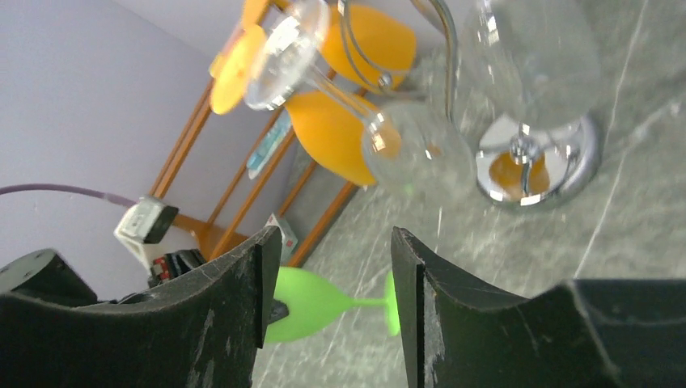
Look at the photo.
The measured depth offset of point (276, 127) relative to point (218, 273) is five hundred ninety-two millimetres.
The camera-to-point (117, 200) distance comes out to six hundred ninety-three millimetres.
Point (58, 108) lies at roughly six hundred fifty-five millimetres from the camera.
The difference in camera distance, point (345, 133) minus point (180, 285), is two hundred thirty-four millimetres.
